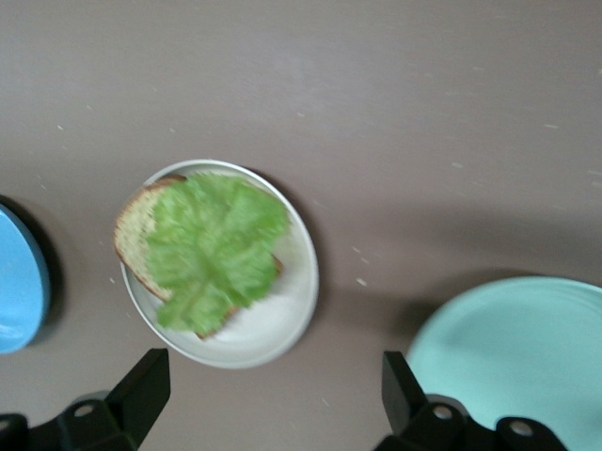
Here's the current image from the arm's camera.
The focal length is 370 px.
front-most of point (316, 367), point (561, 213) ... point (561, 213)
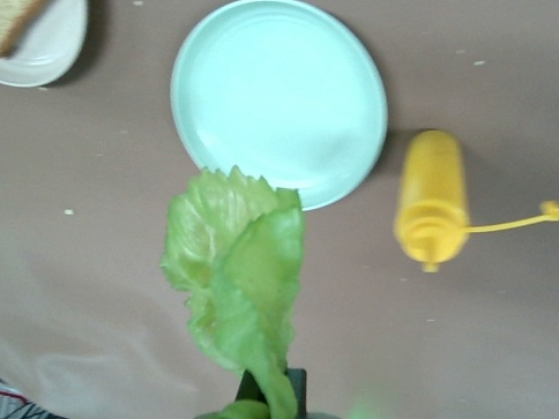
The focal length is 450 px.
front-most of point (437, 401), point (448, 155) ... point (448, 155)
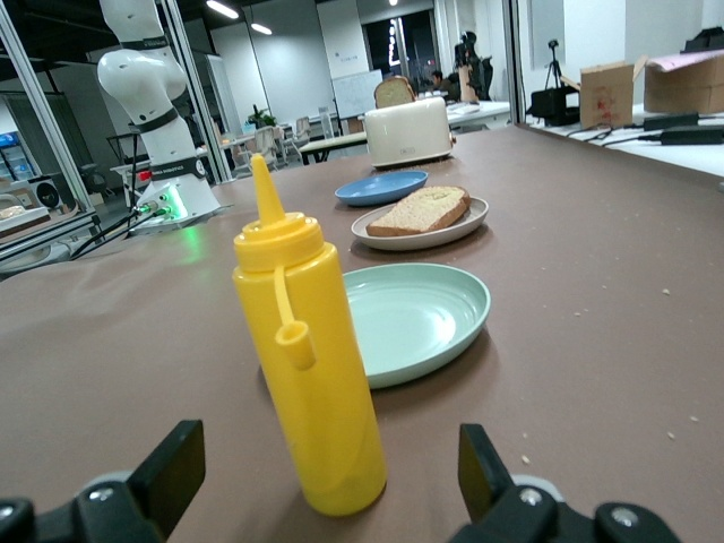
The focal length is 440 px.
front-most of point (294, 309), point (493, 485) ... point (493, 485)
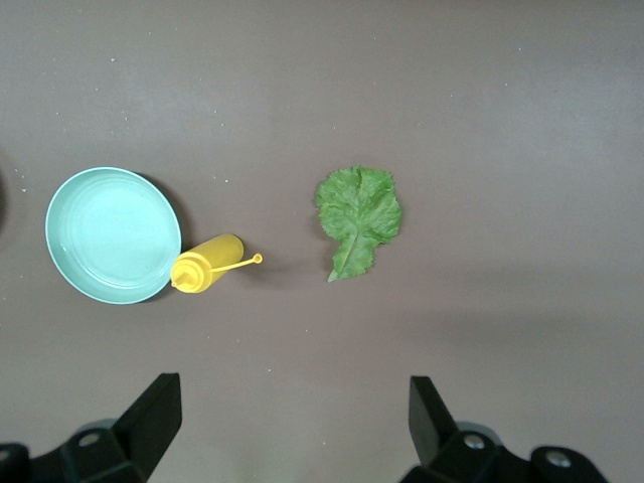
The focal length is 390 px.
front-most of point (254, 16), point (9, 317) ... point (254, 16)
